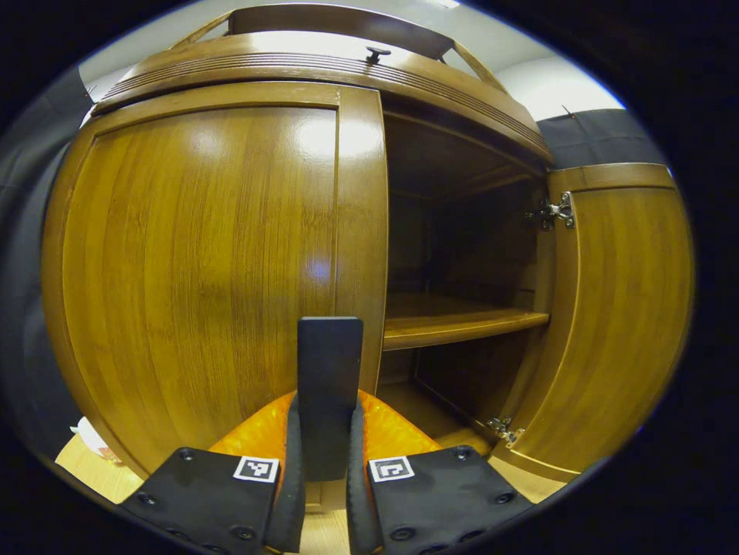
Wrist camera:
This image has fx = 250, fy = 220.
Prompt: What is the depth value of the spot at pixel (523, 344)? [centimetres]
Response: About 31.0 centimetres.

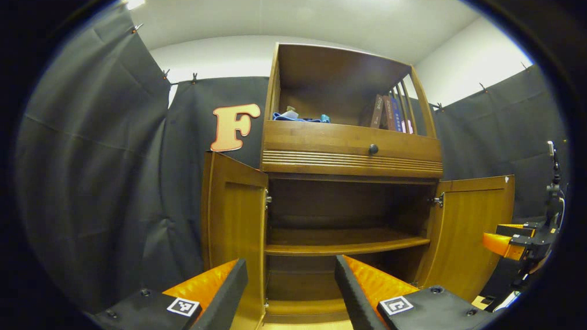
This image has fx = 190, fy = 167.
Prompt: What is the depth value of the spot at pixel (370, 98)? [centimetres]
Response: About 89.4 centimetres.

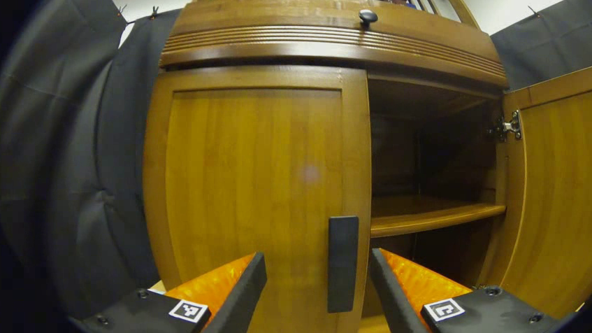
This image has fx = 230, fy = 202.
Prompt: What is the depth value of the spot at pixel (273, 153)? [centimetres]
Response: About 24.5 centimetres.

